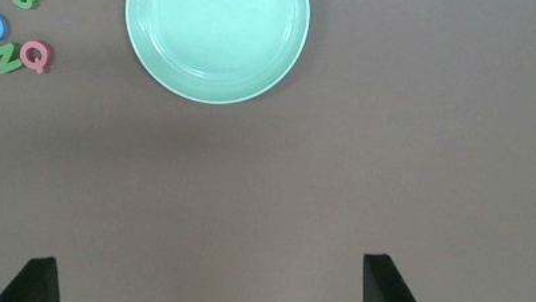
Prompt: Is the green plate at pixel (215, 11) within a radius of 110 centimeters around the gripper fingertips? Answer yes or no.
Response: Yes.

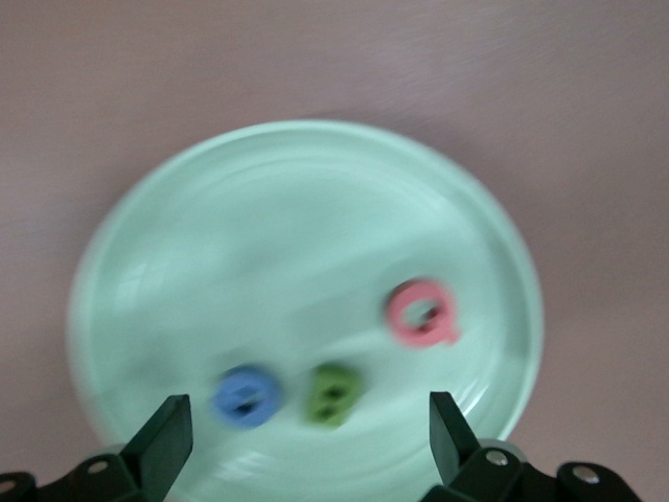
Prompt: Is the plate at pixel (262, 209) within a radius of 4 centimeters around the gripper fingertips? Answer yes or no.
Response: No.

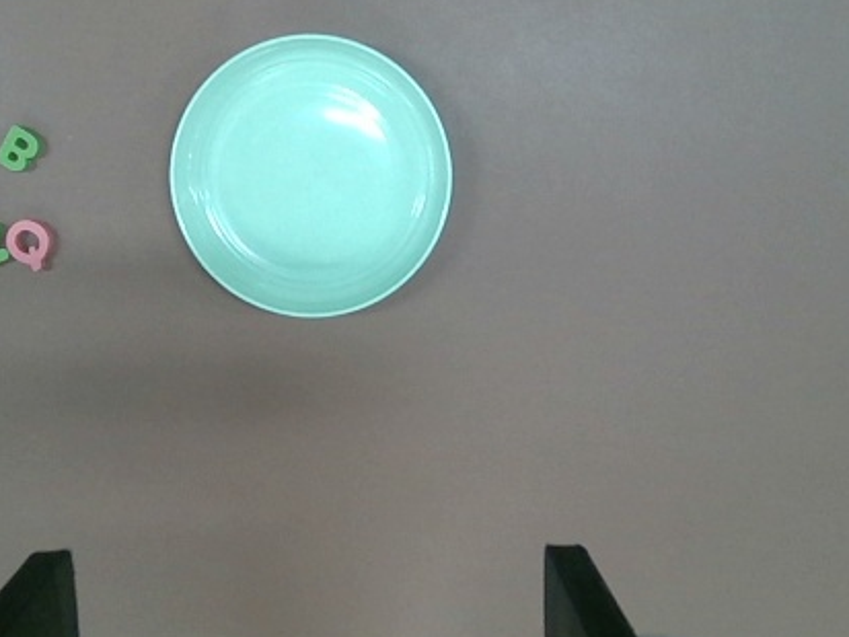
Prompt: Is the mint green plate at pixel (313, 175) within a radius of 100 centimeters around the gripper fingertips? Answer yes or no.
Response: Yes.

